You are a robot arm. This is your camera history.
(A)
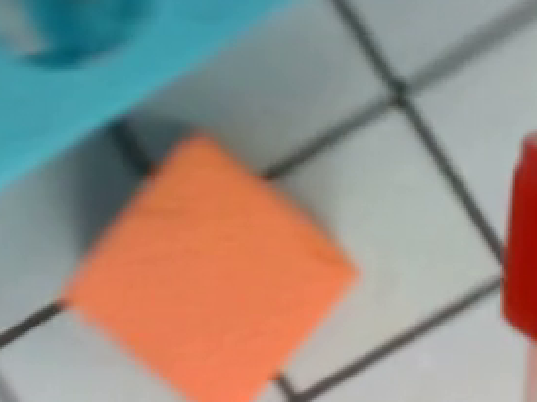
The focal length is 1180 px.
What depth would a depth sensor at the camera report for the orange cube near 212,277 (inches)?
7.5 inches
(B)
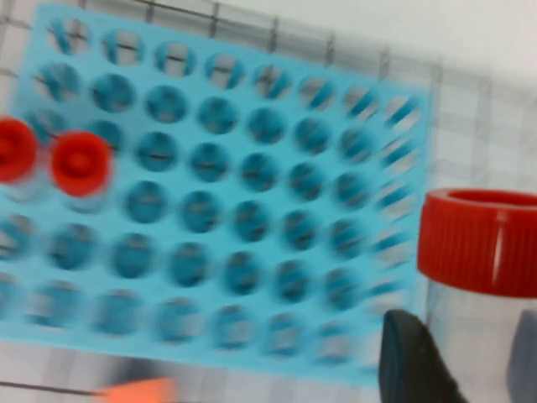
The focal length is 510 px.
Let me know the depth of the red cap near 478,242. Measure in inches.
3.7 inches
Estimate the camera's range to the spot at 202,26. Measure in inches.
15.1 inches
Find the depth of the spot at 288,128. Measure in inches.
13.1 inches
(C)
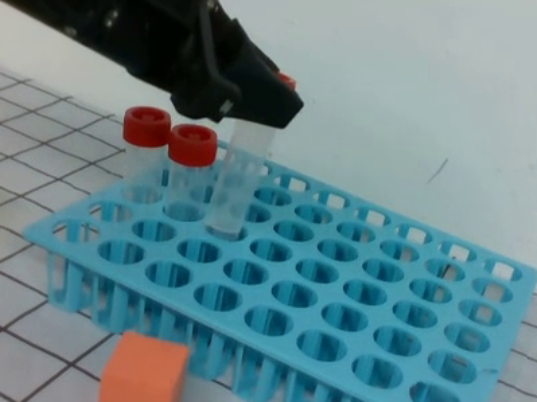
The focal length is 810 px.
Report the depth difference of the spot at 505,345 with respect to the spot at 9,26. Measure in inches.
-12.1 inches
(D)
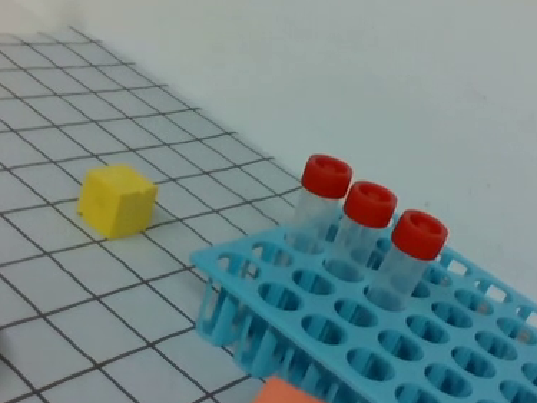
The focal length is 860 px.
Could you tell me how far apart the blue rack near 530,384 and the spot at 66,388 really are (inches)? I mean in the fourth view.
9.9 inches
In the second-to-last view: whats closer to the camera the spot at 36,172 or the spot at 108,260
the spot at 108,260
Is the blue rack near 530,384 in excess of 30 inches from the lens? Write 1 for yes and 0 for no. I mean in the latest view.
0
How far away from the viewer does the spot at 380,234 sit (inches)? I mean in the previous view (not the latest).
21.4 inches
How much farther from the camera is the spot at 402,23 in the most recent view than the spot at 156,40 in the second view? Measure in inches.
13.8 inches
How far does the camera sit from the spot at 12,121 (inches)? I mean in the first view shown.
6.7 inches
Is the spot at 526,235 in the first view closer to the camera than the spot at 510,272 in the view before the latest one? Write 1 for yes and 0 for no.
1
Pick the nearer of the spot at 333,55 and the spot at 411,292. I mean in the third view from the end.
the spot at 411,292
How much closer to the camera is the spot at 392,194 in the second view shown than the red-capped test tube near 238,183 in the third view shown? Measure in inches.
5.5 inches
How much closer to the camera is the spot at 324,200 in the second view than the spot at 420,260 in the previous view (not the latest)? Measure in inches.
7.7 inches
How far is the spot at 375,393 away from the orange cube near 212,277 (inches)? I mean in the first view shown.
2.2 inches
